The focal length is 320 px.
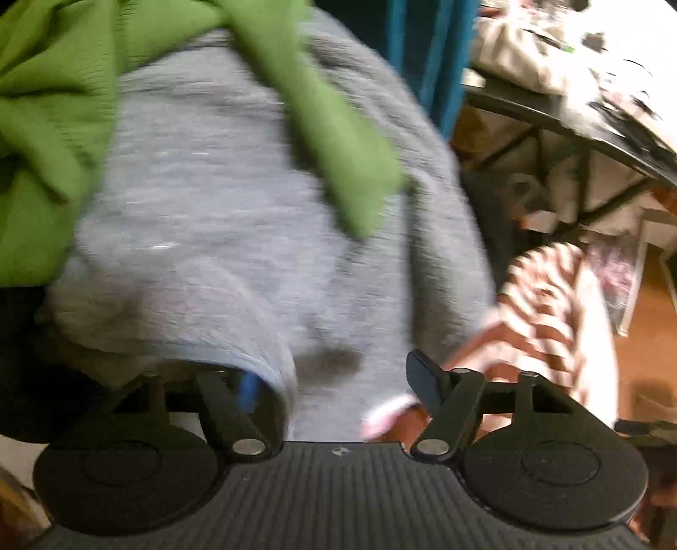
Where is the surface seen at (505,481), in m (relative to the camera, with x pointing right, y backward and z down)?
(0.031, -0.044, 0.038)

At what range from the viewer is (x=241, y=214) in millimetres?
174

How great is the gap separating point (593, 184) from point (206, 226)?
3.436 ft

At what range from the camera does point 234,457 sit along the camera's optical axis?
0.055m

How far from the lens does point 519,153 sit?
92.5cm

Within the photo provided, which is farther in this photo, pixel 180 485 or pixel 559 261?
pixel 559 261

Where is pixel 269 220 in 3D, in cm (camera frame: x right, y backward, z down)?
(-4.2, -18.4, -3.5)

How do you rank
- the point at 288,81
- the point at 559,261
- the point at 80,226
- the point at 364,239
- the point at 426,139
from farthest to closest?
the point at 559,261 → the point at 426,139 → the point at 364,239 → the point at 288,81 → the point at 80,226

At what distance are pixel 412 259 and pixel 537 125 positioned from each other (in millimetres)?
403

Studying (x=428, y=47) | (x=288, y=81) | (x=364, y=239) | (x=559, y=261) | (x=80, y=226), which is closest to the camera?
(x=80, y=226)

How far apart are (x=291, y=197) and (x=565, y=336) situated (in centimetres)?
35.4

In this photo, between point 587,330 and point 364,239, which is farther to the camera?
point 587,330

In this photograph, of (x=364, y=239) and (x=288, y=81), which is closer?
(x=288, y=81)

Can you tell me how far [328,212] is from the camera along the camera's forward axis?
0.677 feet

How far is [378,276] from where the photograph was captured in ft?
0.725

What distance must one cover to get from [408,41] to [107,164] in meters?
0.333

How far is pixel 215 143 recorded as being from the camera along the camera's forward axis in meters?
0.160

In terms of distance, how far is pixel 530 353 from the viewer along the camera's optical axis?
27.6 centimetres

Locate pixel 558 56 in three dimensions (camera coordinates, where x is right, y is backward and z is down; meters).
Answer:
(0.390, -0.350, -0.395)

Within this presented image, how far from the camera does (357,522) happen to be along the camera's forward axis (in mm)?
40

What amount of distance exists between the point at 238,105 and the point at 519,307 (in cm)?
30.6

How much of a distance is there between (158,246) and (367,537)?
164 millimetres

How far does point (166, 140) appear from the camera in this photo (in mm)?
148
